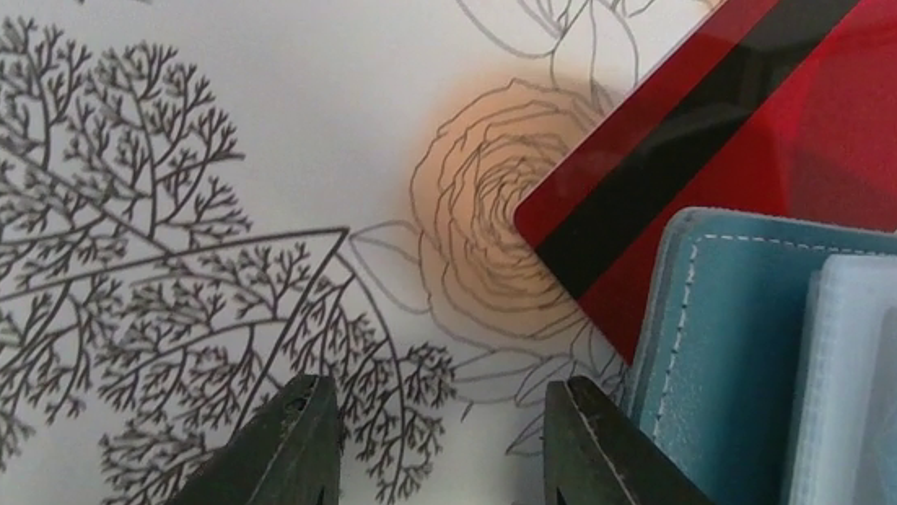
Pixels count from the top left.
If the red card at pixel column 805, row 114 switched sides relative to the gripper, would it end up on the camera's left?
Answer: Yes
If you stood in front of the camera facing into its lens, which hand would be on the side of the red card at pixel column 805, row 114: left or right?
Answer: Left
